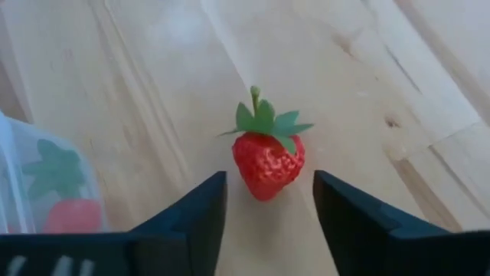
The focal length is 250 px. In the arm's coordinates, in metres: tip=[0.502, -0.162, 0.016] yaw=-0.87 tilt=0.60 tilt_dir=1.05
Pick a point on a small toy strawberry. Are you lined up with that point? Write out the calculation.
Small toy strawberry: pixel (268, 148)
Going straight down, the gripper lands at: (272, 180)
Offset right in the picture ~ 0.000 m
Offset up in the picture ~ 0.013 m
Picture right, in the arm's axes = (cos(yaw), sin(yaw)) = (cos(-0.87), sin(-0.87)) = (0.645, -0.764)
Picture up, in the arm's axes = (-sin(yaw), cos(yaw)) = (0.764, 0.645)
Move = offset right * picture right + offset up * picture up = 0.000 * (0.645, -0.764) + 0.013 * (0.764, 0.645) = (0.010, 0.008) m
Target = tip + move = (0.502, -0.162) + (0.010, 0.008) = (0.512, -0.154) m
Distance to move = sqrt(0.010**2 + 0.008**2) = 0.013 m
Lined up (within 0.02 m)? 0.013 < 0.02, so yes
